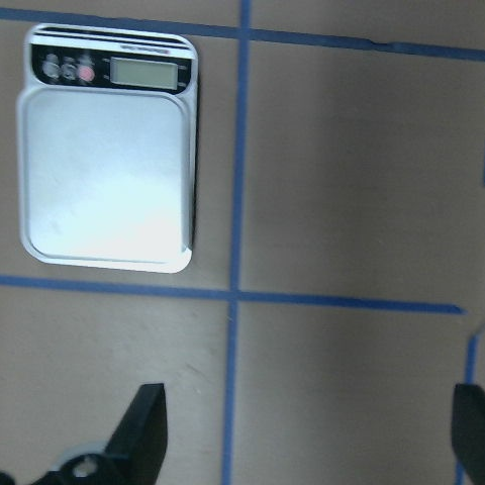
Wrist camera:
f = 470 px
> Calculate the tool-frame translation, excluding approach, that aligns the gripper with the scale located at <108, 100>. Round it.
left: 0.16 m, up: 0.11 m
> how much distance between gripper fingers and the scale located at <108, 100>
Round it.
approximately 0.34 m
